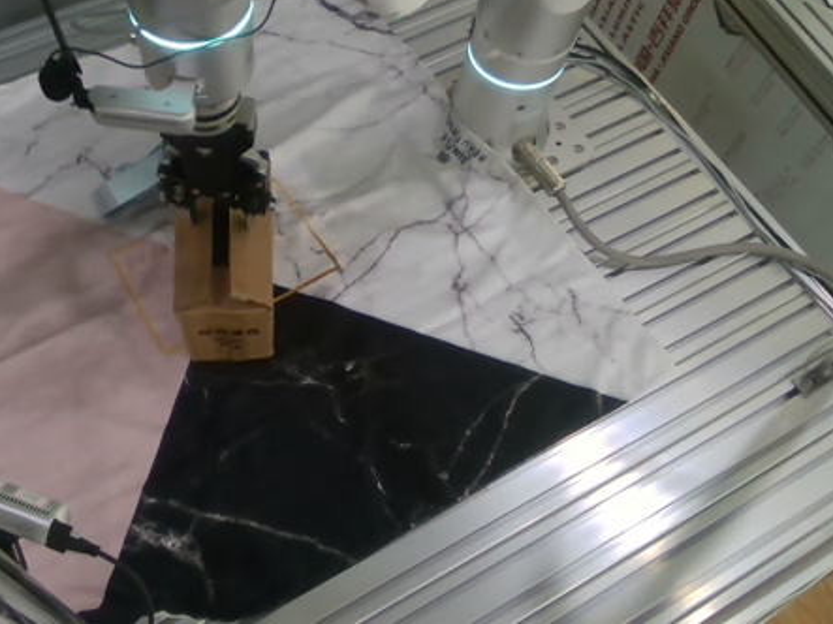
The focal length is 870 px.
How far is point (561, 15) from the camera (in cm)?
98.0
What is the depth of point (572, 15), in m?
0.99
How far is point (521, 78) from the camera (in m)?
1.07
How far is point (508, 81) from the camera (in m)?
1.08
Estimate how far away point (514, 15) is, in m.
0.99
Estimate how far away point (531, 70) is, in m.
1.06
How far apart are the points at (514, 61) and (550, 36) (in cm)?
5.4
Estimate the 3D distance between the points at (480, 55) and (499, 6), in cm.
8.2
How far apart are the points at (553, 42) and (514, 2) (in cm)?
7.4
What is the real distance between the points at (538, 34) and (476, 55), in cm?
9.9
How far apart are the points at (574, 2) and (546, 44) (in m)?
0.06
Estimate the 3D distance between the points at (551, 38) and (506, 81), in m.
0.08
